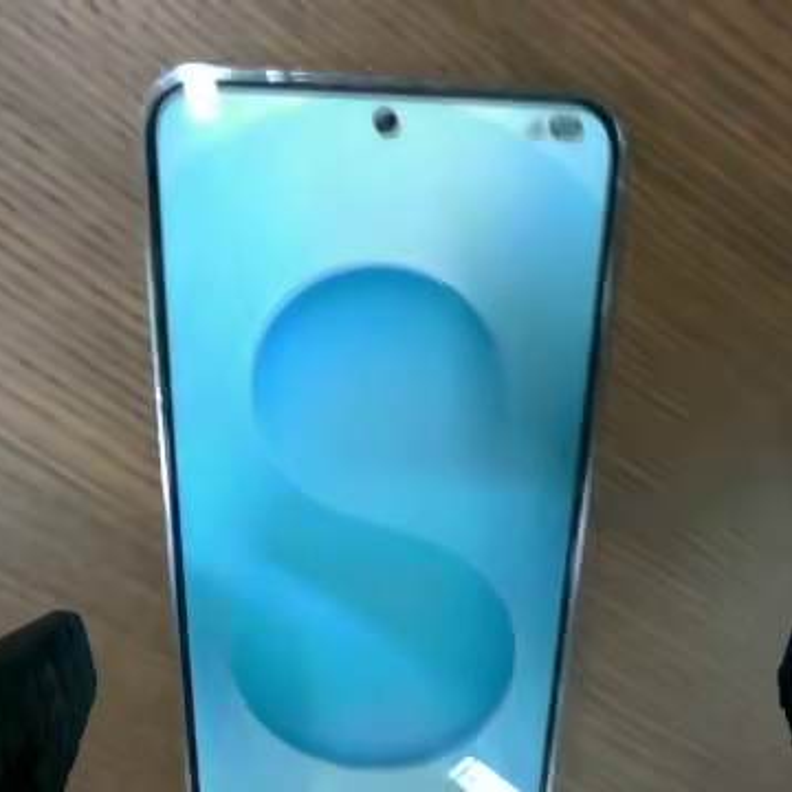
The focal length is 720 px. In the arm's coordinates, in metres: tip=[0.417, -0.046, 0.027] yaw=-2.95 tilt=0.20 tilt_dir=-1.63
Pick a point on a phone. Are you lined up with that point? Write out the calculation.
Phone: at (379, 419)
Where the gripper would land: (429, 553)
Error right in the image ≈ -0.009 m
Error up in the image ≈ 0.024 m
Image right, in the arm's axes = (cos(yaw), sin(yaw)) = (cos(-2.95), sin(-2.95)) = (-0.982, -0.190)
Image up, in the arm's axes = (-sin(yaw), cos(yaw)) = (0.190, -0.982)
Move = error right × image right + error up × image up = -0.009 × (-0.982, -0.190) + 0.024 × (0.190, -0.982) = (0.013, -0.022) m
Target = tip + move = (0.417, -0.046) + (0.013, -0.022) = (0.430, -0.068) m
Distance to move = √(0.013² + (-0.022)²) = 0.026 m
Lined up (within 0.02 m)? 0.026 ≥ 0.02, so no
